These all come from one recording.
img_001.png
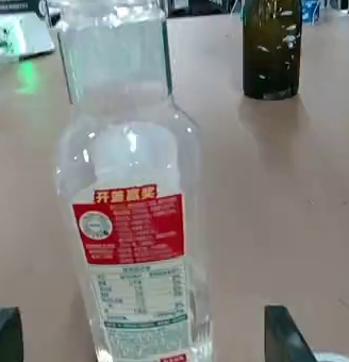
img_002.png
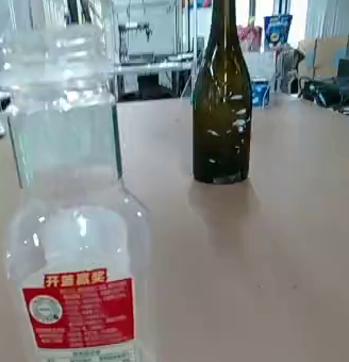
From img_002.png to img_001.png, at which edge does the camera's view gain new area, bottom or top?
bottom
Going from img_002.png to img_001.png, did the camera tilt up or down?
down
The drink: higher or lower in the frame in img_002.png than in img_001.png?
lower
